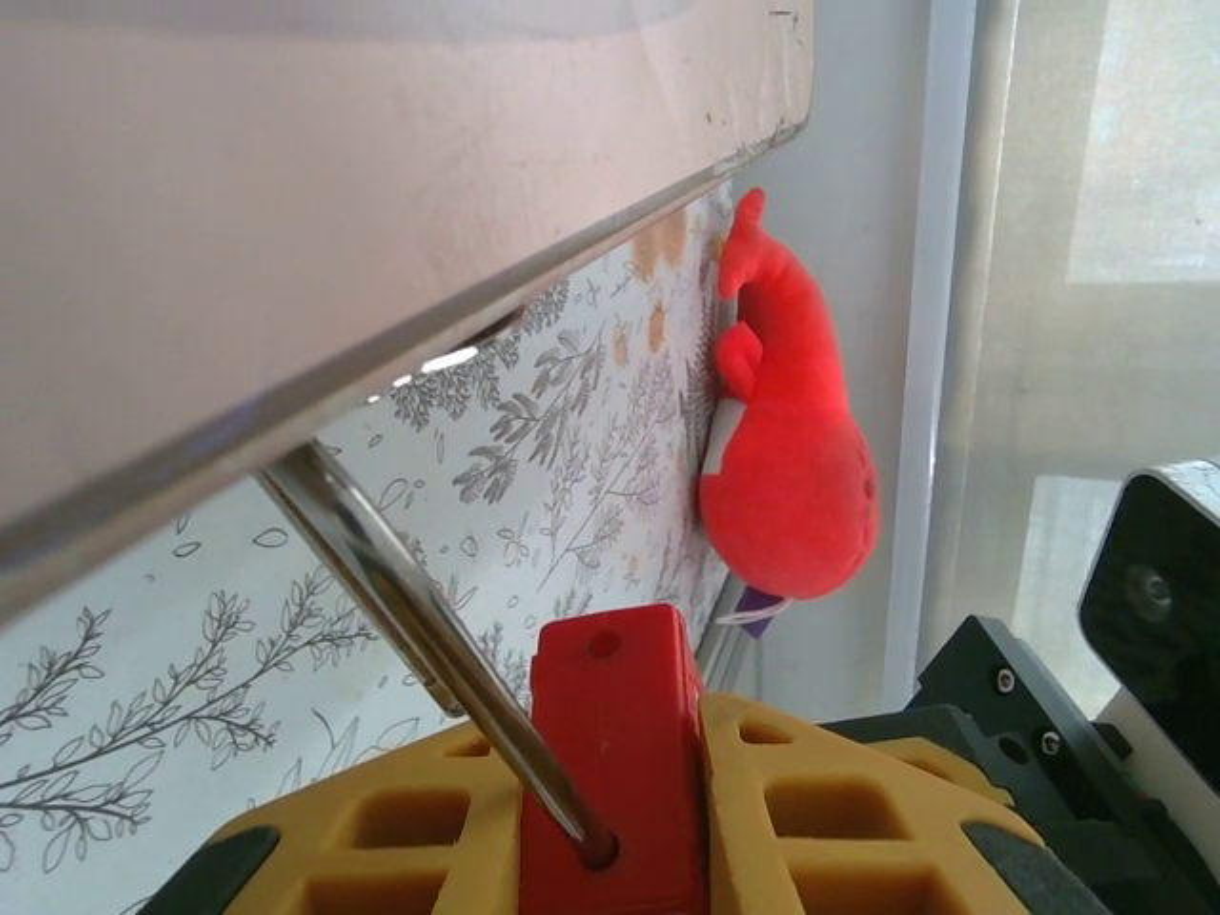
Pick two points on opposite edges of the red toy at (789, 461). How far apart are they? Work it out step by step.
Real size ≈ 19.4 cm
Edges: (789, 250), (789, 599)
Size in pixels = 599 - 250 = 349 px
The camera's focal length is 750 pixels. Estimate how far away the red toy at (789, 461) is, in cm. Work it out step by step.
Depth = focal length * real size / size in pixels = 750 * 19.4 / 349 = 41.7 cm
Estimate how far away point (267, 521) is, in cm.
13.9
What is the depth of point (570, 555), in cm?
27.1
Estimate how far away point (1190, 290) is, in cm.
49.9
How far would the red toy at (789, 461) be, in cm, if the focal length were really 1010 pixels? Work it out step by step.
Depth = focal length * real size / size in pixels = 1010 * 19.4 / 349 = 56.1 cm
